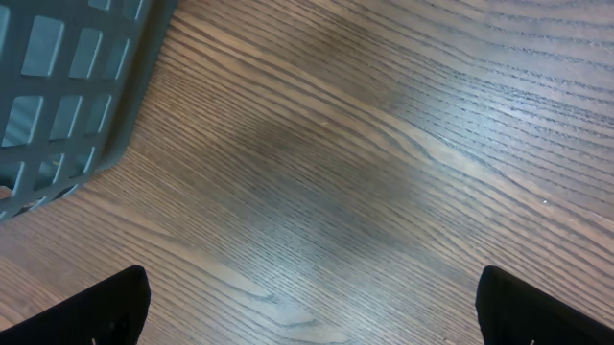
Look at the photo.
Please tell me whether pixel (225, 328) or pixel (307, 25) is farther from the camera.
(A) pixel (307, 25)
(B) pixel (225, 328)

(B)

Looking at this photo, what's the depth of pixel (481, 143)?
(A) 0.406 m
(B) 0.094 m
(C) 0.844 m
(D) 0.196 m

(D)

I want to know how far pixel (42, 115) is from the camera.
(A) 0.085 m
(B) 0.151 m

(B)

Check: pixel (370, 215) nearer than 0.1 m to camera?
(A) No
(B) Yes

(A)

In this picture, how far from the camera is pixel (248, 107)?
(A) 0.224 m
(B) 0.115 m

(A)

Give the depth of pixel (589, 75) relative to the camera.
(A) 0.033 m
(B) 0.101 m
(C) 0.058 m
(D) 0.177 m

(D)

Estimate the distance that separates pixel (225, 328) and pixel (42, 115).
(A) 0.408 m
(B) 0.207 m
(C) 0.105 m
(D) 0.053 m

(B)

